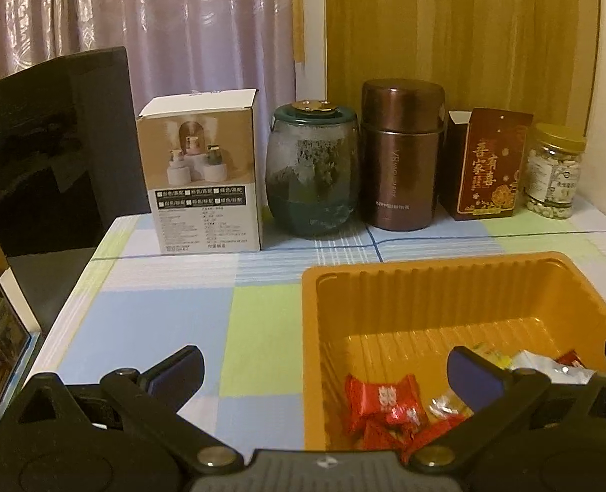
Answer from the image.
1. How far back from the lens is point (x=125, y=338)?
Approximately 13.3 inches.
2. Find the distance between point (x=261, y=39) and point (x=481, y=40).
That's roughly 35.3 inches.
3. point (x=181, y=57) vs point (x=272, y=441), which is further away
Point (x=181, y=57) is more distant.
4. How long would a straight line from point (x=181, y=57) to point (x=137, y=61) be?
They're about 6.7 inches apart.
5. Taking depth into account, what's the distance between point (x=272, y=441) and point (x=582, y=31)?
Approximately 30.0 inches.
